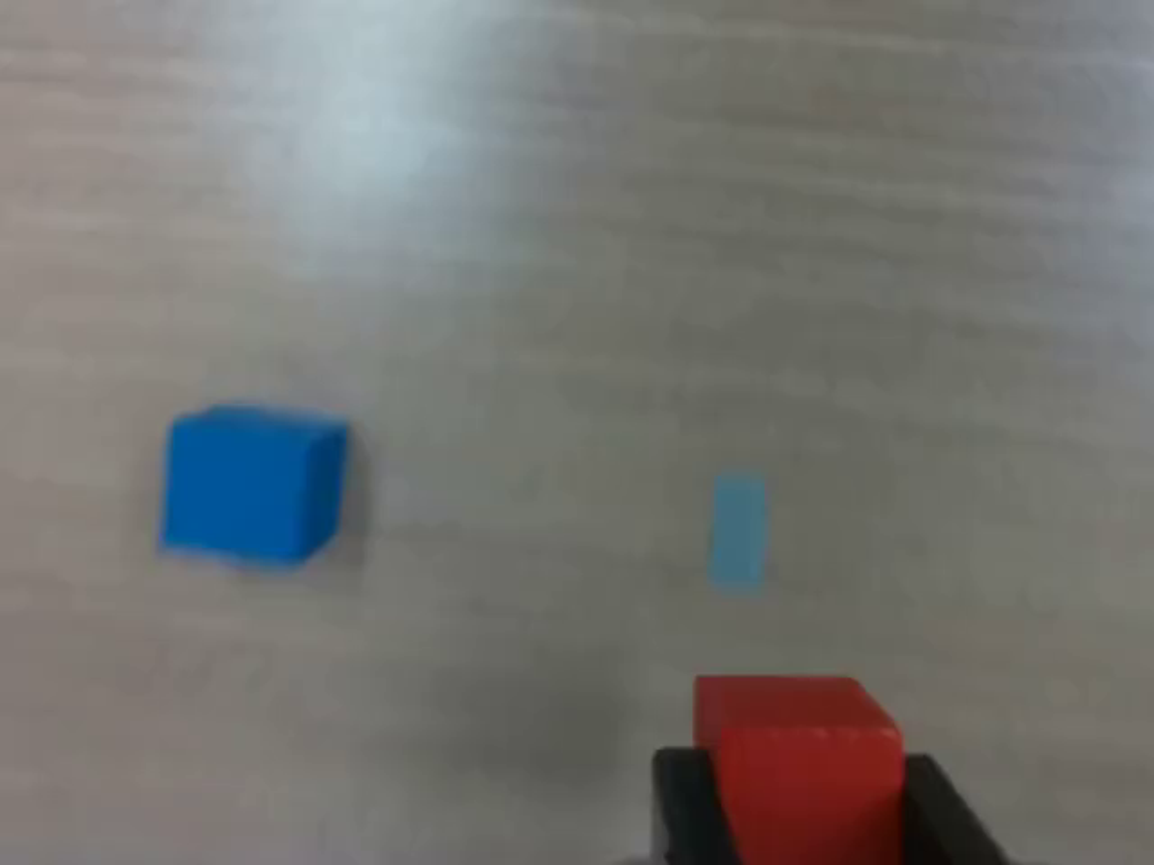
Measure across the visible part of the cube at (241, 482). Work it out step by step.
Physical size ≈ 3.4 cm
Opposite edges: (169, 475), (341, 493)
Size in the image = sqrt((341 - 169)^2 + (493 - 475)^2) = 173 px
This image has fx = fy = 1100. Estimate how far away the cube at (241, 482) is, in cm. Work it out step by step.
Depth = focal length * physical size / size in the image = 1100 * 3.4 / 173 = 21.6 cm
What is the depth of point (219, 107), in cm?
21.4
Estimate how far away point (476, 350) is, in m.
0.22
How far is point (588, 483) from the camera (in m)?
0.22
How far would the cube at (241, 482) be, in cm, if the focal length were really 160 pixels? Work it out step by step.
Depth = focal length * physical size / size in the image = 160 * 3.4 / 173 = 3.1 cm
